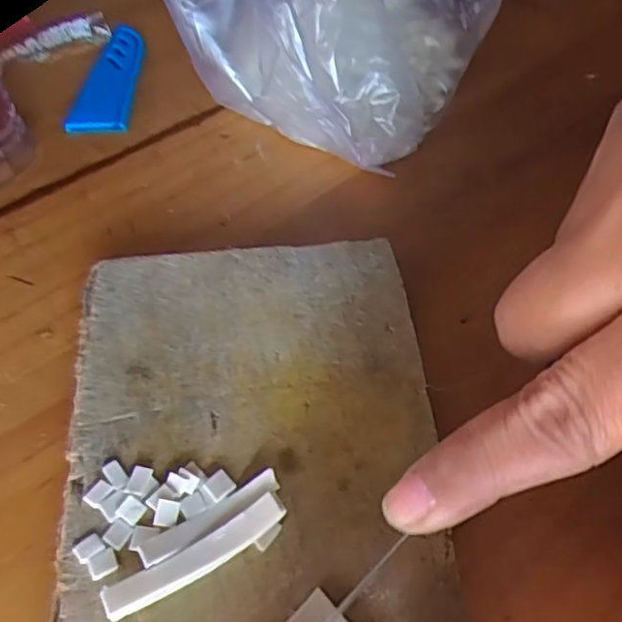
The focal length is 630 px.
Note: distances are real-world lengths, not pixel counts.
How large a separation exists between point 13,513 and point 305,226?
14.2 centimetres

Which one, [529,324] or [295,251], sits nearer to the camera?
[529,324]

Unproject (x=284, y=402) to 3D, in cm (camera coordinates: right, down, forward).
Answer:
(-0.8, 2.7, 18.8)

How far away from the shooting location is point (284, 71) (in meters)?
0.24

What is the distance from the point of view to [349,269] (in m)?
0.22

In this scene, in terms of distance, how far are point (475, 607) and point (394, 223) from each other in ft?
0.47

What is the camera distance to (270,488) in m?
0.17

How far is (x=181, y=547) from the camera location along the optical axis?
160 mm

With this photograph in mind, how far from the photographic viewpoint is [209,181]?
0.27 metres

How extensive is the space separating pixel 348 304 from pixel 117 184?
0.391 ft

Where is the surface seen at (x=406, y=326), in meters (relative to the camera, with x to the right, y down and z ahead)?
(0.031, 0.005, 0.203)

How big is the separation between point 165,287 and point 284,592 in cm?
10.4

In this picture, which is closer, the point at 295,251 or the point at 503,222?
the point at 295,251

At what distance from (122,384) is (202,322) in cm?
3.1

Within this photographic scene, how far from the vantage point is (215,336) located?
7.88 inches

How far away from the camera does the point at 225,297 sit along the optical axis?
210 millimetres

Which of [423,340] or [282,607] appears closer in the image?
[282,607]

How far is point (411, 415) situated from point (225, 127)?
170 millimetres

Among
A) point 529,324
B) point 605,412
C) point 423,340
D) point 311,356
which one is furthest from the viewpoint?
point 423,340

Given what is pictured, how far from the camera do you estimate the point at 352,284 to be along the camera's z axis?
213 millimetres

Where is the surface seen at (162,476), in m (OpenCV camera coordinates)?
(-0.040, 0.045, 0.173)

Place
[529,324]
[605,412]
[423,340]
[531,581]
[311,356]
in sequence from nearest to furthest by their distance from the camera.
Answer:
1. [605,412]
2. [529,324]
3. [531,581]
4. [311,356]
5. [423,340]

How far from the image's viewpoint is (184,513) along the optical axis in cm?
16.8
